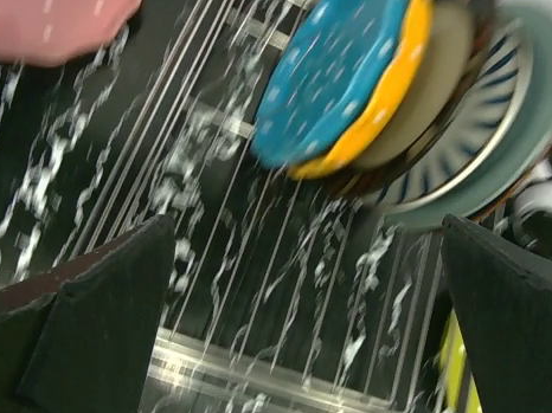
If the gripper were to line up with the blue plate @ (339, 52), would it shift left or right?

Right.

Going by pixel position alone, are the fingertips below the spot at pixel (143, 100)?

Yes.

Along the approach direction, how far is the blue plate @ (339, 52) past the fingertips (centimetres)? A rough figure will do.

23 cm.

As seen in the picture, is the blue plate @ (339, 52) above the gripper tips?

Yes.

